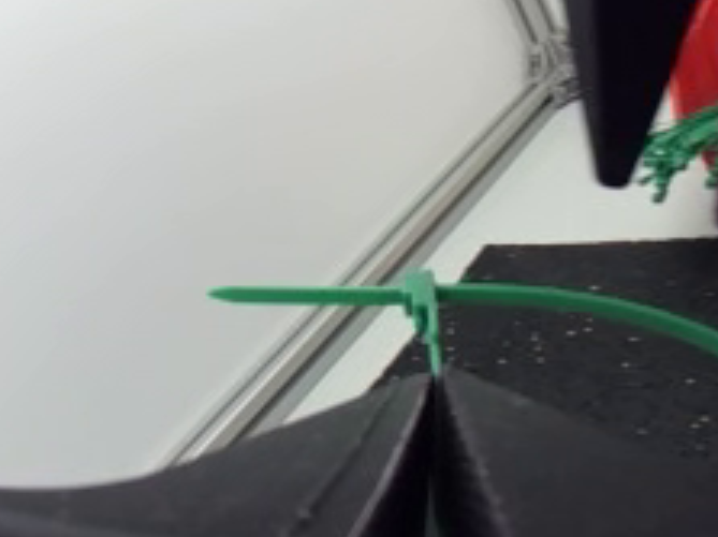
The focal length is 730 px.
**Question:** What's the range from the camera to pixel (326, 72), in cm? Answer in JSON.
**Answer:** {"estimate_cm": 71.0}

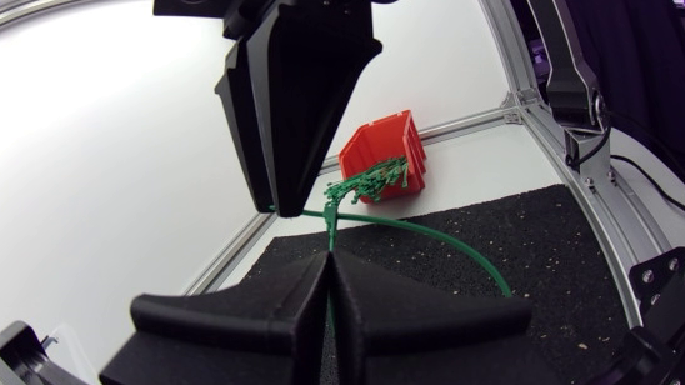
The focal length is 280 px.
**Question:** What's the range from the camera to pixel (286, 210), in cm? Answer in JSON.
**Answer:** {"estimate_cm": 11.3}

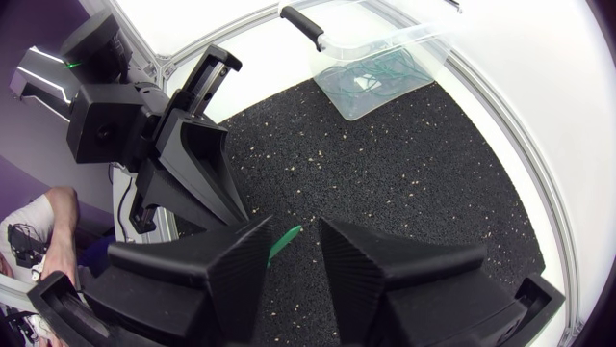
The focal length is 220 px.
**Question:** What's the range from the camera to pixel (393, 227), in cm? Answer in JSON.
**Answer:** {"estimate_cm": 28.5}

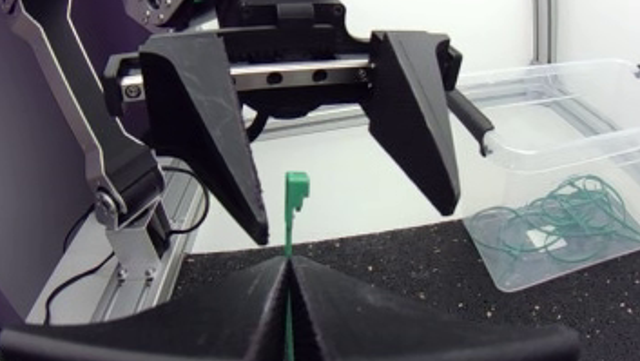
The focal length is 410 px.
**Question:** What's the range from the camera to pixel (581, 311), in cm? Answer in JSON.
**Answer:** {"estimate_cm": 33.9}

